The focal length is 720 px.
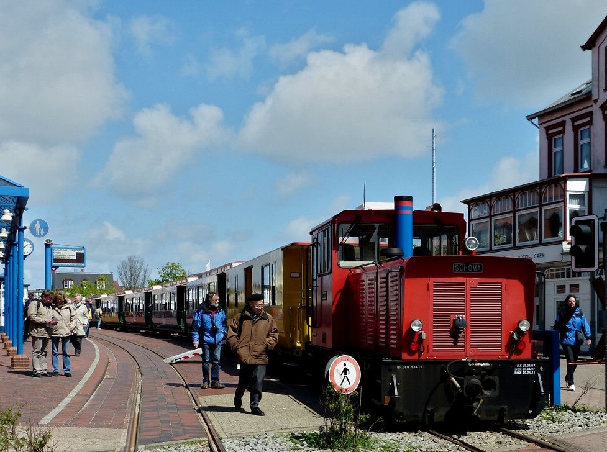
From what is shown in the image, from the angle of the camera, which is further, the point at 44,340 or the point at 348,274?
the point at 44,340

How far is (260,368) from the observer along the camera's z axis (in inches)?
420

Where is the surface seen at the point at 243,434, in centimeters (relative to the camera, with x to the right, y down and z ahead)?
(-75, 261, 905)

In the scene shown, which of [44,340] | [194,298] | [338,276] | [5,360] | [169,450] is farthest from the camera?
[194,298]

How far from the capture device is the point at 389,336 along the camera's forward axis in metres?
9.71

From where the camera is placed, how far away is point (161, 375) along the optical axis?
16.8 m

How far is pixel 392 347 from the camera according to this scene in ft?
31.6

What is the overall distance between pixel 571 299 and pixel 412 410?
21.0 feet

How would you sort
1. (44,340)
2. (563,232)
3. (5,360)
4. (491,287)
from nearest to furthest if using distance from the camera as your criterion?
(491,287), (44,340), (5,360), (563,232)

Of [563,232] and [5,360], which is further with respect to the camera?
[563,232]

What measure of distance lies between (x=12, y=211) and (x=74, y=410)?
313 inches

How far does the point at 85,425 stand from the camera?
30.8 ft

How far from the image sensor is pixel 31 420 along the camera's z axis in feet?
31.4

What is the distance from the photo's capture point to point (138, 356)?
23.3 metres

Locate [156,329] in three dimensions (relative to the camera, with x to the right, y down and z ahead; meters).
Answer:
(-8.55, 6.04, 42.02)

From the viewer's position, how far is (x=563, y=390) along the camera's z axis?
1336cm

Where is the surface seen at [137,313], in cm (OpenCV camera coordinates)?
(-1079, 572, 4708)

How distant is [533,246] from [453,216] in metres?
17.9

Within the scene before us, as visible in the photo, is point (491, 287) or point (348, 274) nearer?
point (491, 287)

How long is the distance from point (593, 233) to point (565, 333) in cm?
378

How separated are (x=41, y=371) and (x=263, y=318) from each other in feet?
20.2

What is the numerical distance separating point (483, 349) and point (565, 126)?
23.1m

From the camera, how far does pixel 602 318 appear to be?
24.9 m
